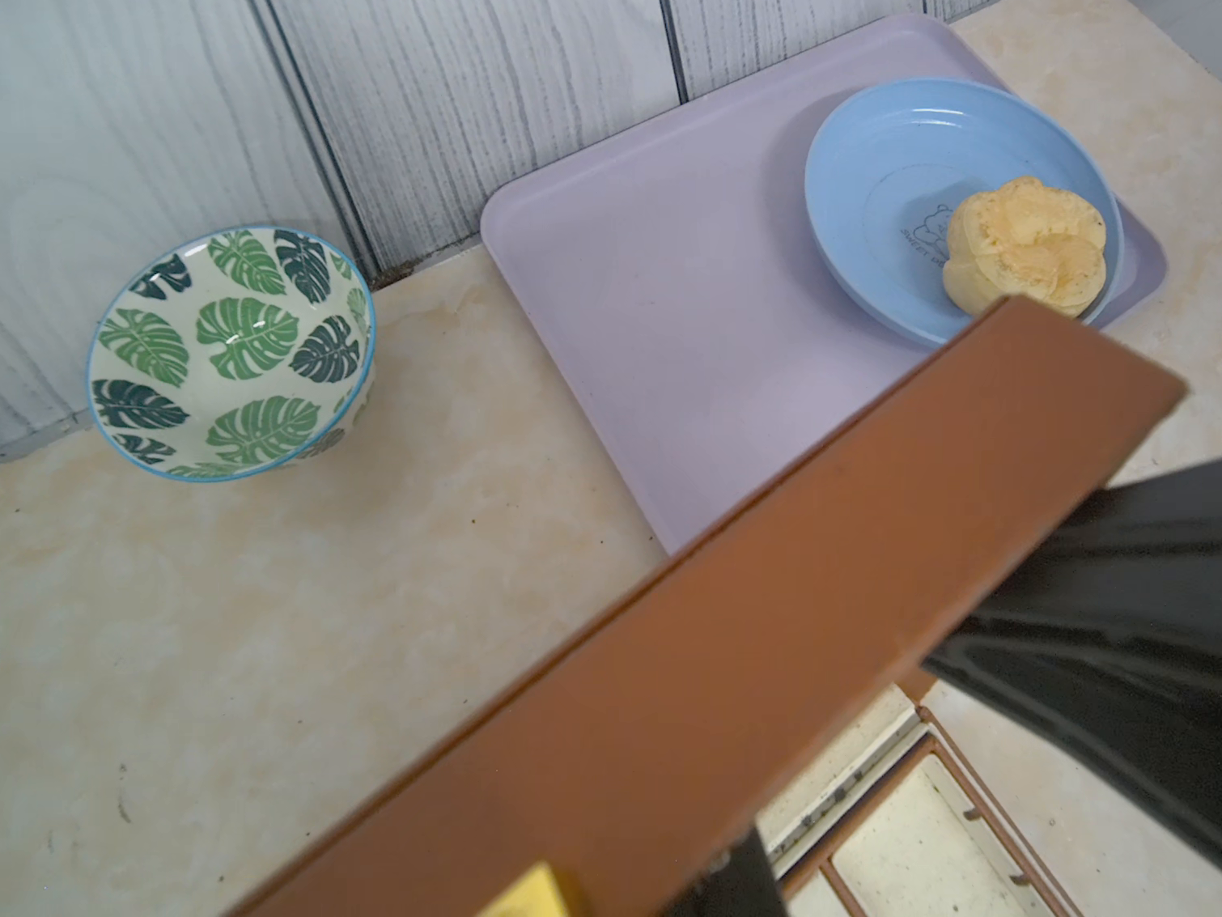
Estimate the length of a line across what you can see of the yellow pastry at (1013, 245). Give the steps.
Physical size ≈ 8.6 cm
Edge pixels: (949, 245), (1104, 246)
Size in pixels = √((1104 − 949)² + (246 − 245)²) = 155 px
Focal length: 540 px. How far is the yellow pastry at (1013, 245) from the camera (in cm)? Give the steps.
Distance = focal length × physical size / size in pixels = 540 × 8.6 / 155 = 30.0 cm
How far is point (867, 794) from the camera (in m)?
0.20
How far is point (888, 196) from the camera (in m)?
0.36
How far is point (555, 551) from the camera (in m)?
0.28
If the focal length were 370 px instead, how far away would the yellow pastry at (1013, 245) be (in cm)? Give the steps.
Distance = focal length × physical size / size in pixels = 370 × 8.6 / 155 = 20.5 cm
